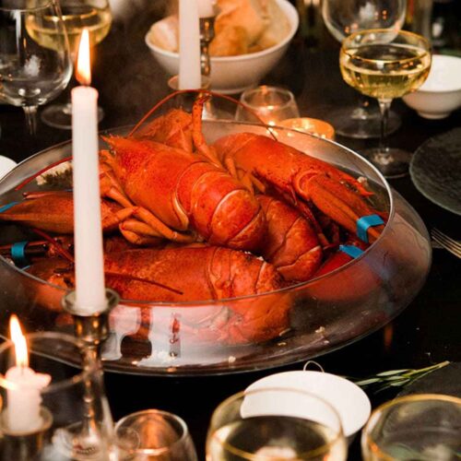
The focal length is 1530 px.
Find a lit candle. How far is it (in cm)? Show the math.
Pixel: (86, 187)
Endpoints: (83, 32), (91, 312)
Size in the image = √((91 - 83)² + (312 - 32)²) = 280 px
Actual size ≈ 21.1 cm
Depth = focal length × actual size / size in the image = 1530 × 21.1 / 280 = 115.3 cm
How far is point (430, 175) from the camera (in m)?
1.81
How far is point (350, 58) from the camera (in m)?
1.90
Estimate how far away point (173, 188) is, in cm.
159.5
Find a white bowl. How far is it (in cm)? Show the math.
Pixel: (328, 392)
Endpoints: (265, 376), (370, 412)
Size in the image = √((370 - 265)² + (412 - 376)²) = 111 px
Actual size ≈ 9.8 cm
Depth = focal length × actual size / size in the image = 1530 × 9.8 / 111 = 135.1 cm
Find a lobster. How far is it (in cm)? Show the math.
Pixel: (191, 287)
Endpoints: (32, 265), (289, 305)
Size in the image = √((289 - 32)² + (305 - 265)²) = 260 px
Actual size ≈ 25.1 cm
Depth = focal length × actual size / size in the image = 1530 × 25.1 / 260 = 147.7 cm
